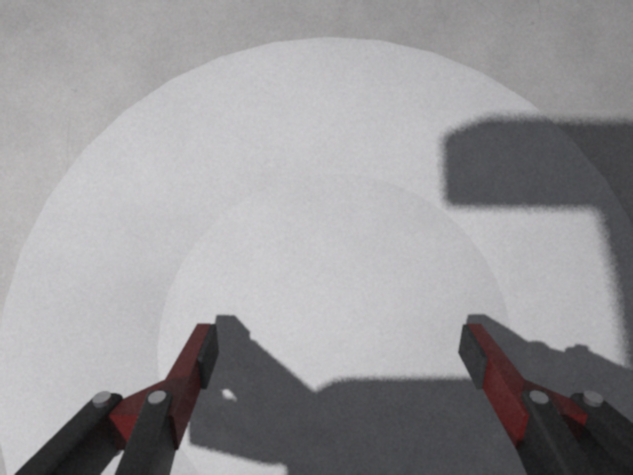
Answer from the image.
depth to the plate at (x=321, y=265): 165 millimetres
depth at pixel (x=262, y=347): 161 millimetres
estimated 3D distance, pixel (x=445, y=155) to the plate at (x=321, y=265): 67 millimetres
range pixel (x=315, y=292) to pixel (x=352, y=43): 101 millimetres
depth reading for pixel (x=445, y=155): 166 millimetres
